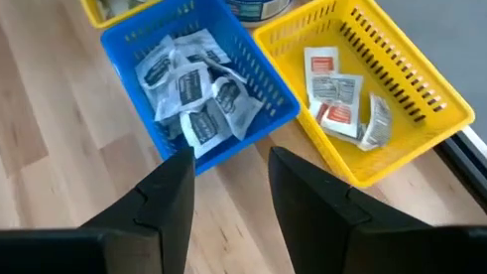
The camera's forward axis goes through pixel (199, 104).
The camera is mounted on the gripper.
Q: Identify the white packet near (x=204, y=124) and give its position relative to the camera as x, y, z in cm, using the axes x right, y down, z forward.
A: (0.0, 1.8, 27.6)
